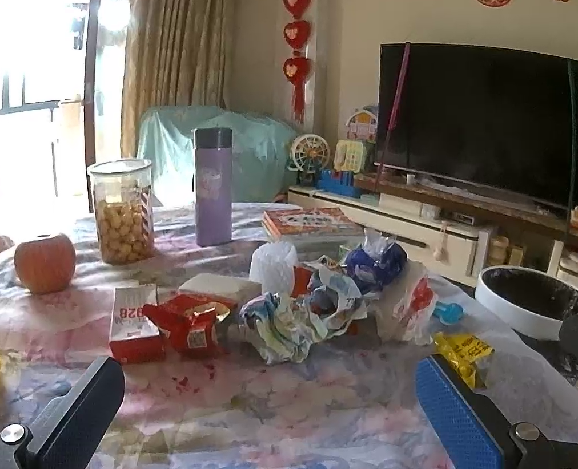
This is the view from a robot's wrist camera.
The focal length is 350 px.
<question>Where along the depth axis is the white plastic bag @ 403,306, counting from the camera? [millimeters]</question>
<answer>~330 millimeters.</answer>
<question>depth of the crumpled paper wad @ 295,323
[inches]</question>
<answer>~11.9 inches.</answer>
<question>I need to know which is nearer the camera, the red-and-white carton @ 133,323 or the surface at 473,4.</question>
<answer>The red-and-white carton @ 133,323.</answer>
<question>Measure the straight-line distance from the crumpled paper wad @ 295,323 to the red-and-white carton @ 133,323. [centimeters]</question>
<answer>~15.1 centimeters.</answer>
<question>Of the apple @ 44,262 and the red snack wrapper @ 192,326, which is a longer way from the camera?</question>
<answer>The apple.</answer>
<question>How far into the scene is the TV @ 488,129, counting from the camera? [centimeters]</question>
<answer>~140.5 centimeters.</answer>
